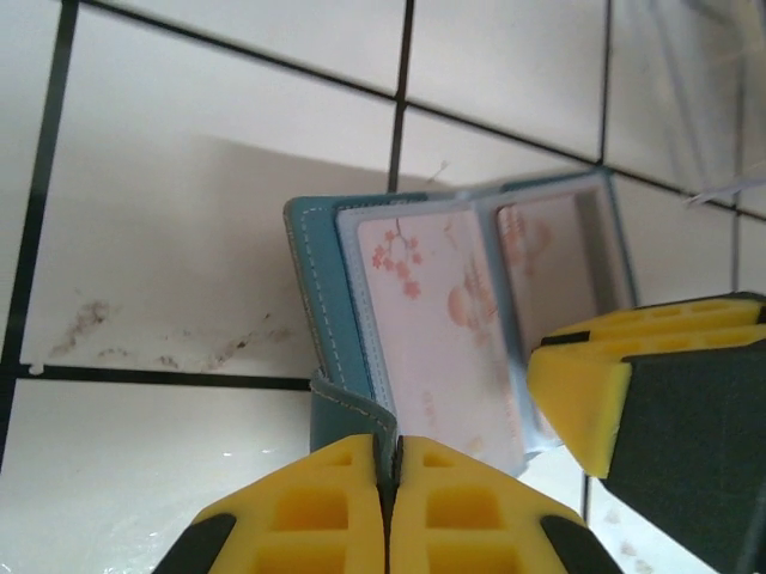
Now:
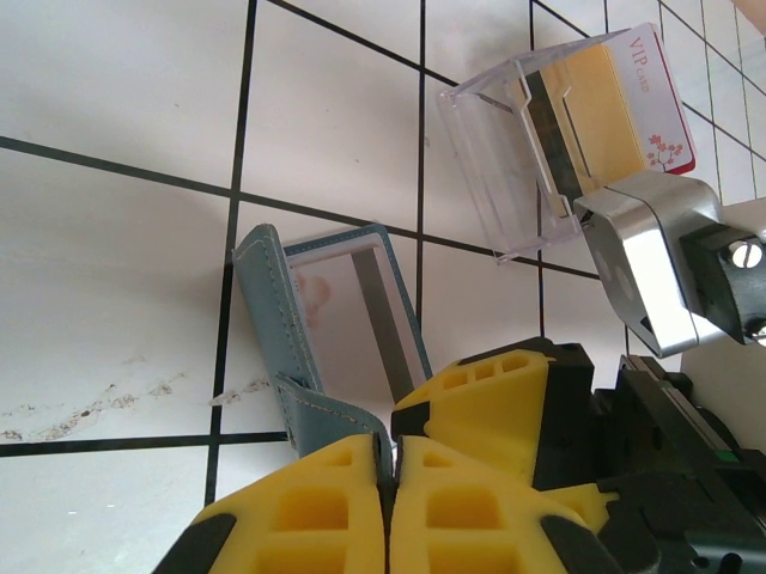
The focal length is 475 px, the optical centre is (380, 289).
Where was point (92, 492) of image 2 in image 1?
[248, 433]
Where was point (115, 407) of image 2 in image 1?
[271, 340]
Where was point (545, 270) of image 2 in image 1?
[741, 218]
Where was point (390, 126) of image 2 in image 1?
[572, 29]
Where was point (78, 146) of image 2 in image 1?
[235, 35]
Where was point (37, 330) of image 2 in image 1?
[193, 246]
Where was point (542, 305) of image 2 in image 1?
[736, 261]
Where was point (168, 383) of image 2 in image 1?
hidden
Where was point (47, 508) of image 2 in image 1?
[203, 446]
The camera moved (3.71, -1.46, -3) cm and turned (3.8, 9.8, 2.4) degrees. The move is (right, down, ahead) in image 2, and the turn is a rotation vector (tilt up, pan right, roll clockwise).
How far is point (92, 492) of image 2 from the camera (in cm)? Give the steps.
Match in image 1: (248, 433)
Lens distortion: small
Without the rotation = (248, 433) rotated by (-3.8, -9.8, -2.4) degrees = (158, 487)
Disparity in x = 158 - 92 = 66 px
Pixels from centre = 158 - 380 = -222 px
Depth = (focal length * move right - pixels from centre * move ahead) / disparity = (475 * 3.71 - (-222) * (-3)) / 66 = (1762.25 - 666) / 66 = 1096.25 / 66 = 16.6 cm
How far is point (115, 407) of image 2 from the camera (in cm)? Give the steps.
Match in image 1: (271, 340)
Lens distortion: small
Without the rotation = (271, 340) rotated by (-3.8, -9.8, -2.4) degrees = (183, 383)
Disparity in x = 183 - 115 = 68 px
Pixels from centre = 183 - 380 = -197 px
Depth = (focal length * move right - pixels from centre * move ahead) / disparity = (475 * 3.71 - (-197) * (-3)) / 68 = (1762.25 - 591) / 68 = 1171.25 / 68 = 17.2 cm
